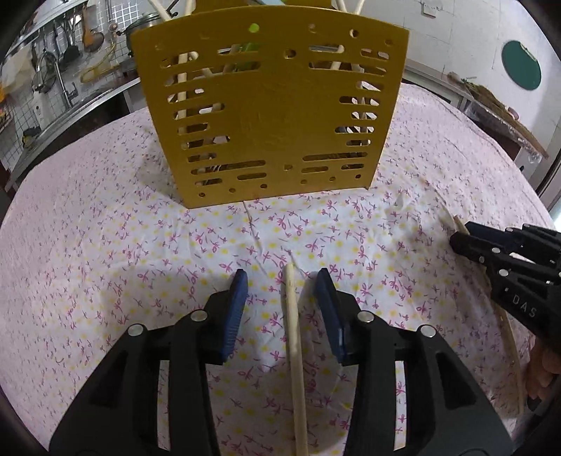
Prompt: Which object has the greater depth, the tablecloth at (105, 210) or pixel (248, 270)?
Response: The tablecloth at (105, 210)

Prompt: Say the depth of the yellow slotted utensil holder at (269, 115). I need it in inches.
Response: 4.3 in

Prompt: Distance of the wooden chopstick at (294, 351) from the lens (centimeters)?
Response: 9.5 cm

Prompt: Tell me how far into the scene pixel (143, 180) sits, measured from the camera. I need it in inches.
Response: 6.7 in

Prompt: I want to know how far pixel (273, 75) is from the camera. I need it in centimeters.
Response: 9.1 cm

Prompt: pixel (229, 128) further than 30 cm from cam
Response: No

